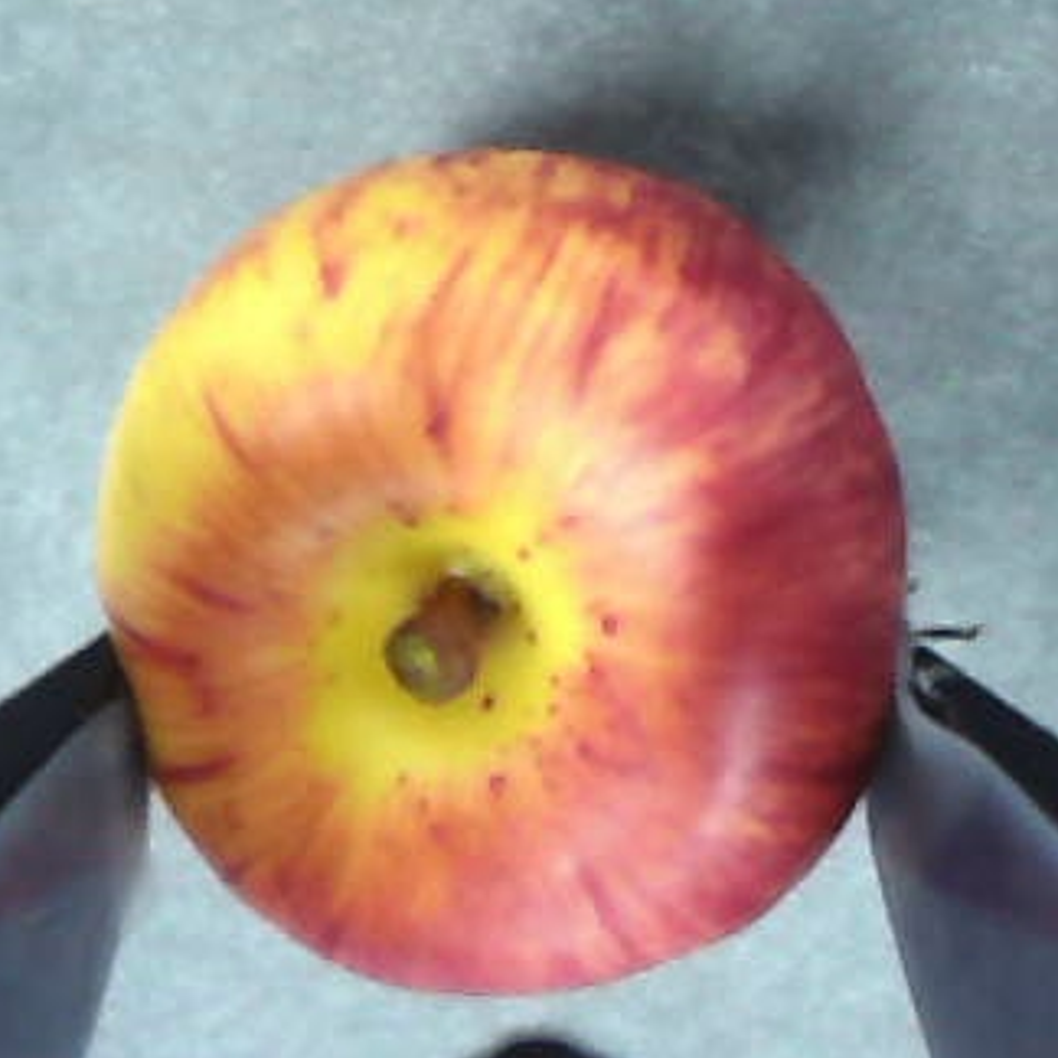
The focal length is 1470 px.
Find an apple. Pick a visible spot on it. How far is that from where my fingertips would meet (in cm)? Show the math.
Where the fingertips would meet: at (514, 664), depth: about 13.4 cm
Apple: at (501, 507), depth: about 10.5 cm
Ahead = object depth - fingertip depth = 10.5 - 13.4 = -2.9 cm
Right of the fingertips: about -0.1 cm
Down from the fingertips: about -1.7 cm
Straight-line distance = sqrt(ahead^2 + right^2 + down^2) = sqrt((-2.9)^2 + (-0.1)^2 + (-1.7)^2) = 3.4 cm
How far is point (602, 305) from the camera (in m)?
0.103
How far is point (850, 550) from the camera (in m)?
0.106
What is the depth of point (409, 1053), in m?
0.180
